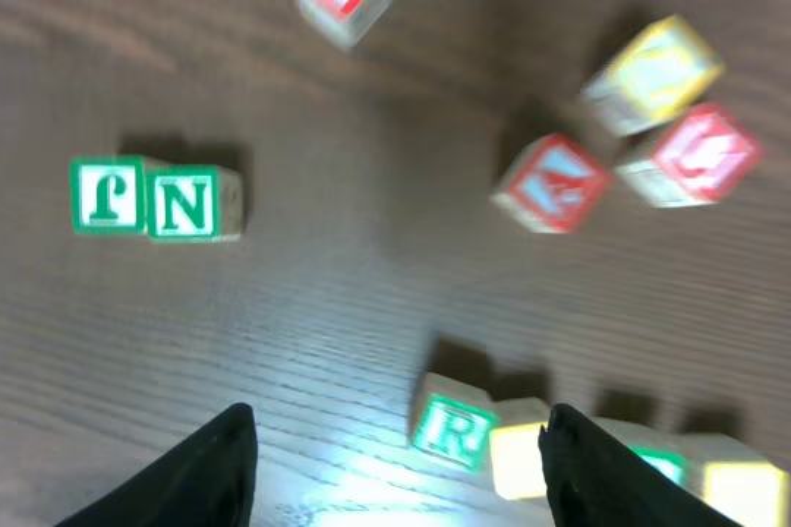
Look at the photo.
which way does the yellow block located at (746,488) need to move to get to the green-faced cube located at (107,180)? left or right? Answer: left
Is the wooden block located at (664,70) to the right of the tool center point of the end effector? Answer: yep
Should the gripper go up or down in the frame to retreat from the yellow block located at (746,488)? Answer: up
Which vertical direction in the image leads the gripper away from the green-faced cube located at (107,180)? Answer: down
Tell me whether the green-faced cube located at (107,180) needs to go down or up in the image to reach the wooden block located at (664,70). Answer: up
